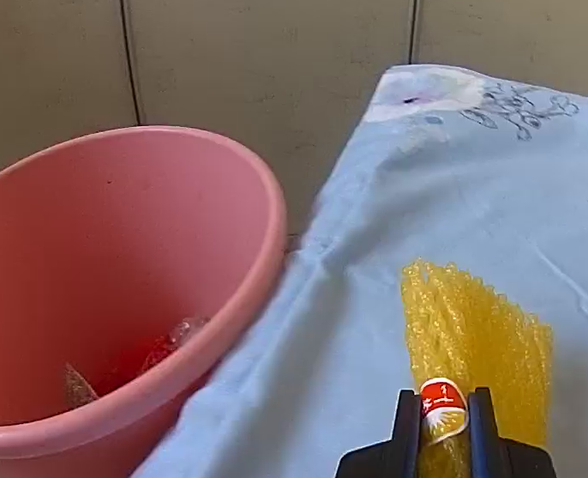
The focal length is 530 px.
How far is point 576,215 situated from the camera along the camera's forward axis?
0.825 feet

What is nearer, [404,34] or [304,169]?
[404,34]

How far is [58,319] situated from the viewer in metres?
0.351

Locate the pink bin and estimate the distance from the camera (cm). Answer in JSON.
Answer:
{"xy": [81, 292], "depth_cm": 36.3}

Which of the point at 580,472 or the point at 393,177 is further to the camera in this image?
the point at 393,177

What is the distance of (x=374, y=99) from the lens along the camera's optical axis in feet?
1.184

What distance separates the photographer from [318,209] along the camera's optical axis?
264 mm

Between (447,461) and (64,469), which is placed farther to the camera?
(64,469)

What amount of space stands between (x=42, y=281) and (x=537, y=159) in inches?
13.20

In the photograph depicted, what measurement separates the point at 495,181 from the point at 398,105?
0.341 feet

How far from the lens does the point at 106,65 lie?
2.246 ft

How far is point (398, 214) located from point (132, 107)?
58.6 centimetres

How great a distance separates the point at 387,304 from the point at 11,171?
0.258 m

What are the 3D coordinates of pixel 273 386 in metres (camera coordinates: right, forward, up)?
(-0.009, 0.176, -0.050)

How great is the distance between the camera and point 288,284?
215 mm

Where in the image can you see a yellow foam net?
(464, 368)

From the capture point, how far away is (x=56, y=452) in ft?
0.538

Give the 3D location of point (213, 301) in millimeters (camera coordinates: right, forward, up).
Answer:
(-59, 376, -43)

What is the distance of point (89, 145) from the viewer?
0.332m
